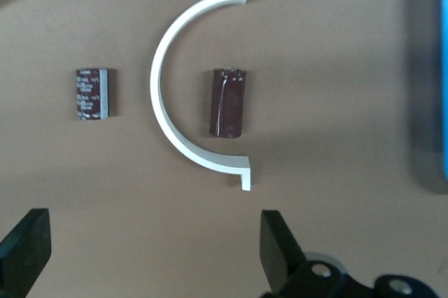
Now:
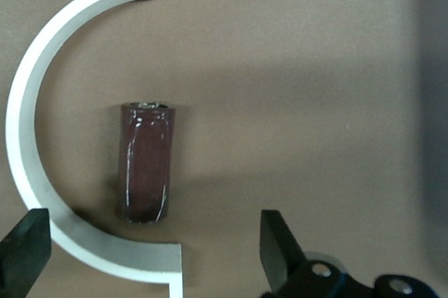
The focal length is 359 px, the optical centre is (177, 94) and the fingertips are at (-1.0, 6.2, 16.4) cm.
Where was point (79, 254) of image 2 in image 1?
[189, 154]
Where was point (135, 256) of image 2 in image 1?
[220, 159]
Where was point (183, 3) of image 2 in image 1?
[250, 7]
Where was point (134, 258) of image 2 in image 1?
[220, 160]
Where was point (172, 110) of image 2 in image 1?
[244, 72]
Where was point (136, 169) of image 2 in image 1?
[224, 105]
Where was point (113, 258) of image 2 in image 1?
[207, 159]
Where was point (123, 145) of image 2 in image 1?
[213, 95]
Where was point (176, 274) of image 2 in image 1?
[247, 169]
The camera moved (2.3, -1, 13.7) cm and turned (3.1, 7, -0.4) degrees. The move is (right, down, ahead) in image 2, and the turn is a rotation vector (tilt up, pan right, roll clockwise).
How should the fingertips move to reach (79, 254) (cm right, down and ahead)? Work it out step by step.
In image 1: (189, 154)
Lens distortion: small
With the camera's turn undone = (189, 154) rotated by (-3.1, -7, 0.4) degrees = (144, 174)
Parallax in y = 174 - 254 = -80 px
Pixels from centre = 174 - 94 = 80 px
Depth = (focal length * move down - pixels from centre * move ahead) / parallax = (359 * (-1) - 80 * 13.7) / (-80) = (-359 - 1096) / (-80) = -1455 / (-80) = 18.2 cm
Right of the camera = (x - centre x) * depth / focal length = (79 - 177) * 18.2 / 359 = -5.0 cm
Down from the camera = (y - centre y) * depth / focal length = (254 - 94) * 18.2 / 359 = 8.1 cm
From the fingertips = (right, down, depth) - fingertips = (-5.0, 8.1, 18.2) - (-1.0, 6.2, 16.4) = (-4.0, 1.9, 1.8) cm
Would closing now pinch that exact spot? no
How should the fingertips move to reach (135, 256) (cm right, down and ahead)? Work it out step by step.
In image 1: (220, 159)
Lens distortion: small
With the camera's turn undone = (220, 159) rotated by (-3.1, -7, 0.4) degrees = (176, 179)
Parallax in y = 179 - 256 = -77 px
Pixels from centre = 179 - 94 = 85 px
Depth = (focal length * move down - pixels from centre * move ahead) / parallax = (359 * (-1) - 85 * 13.7) / (-77) = (-359 - 1164.5) / (-77) = -1523.5 / (-77) = 19.8 cm
Right of the camera = (x - centre x) * depth / focal length = (135 - 177) * 19.8 / 359 = -2.3 cm
Down from the camera = (y - centre y) * depth / focal length = (256 - 94) * 19.8 / 359 = 8.9 cm
From the fingertips = (right, down, depth) - fingertips = (-2.3, 8.9, 19.8) - (-1.0, 6.2, 16.4) = (-1.3, 2.7, 3.4) cm
Would closing now pinch that exact spot? no
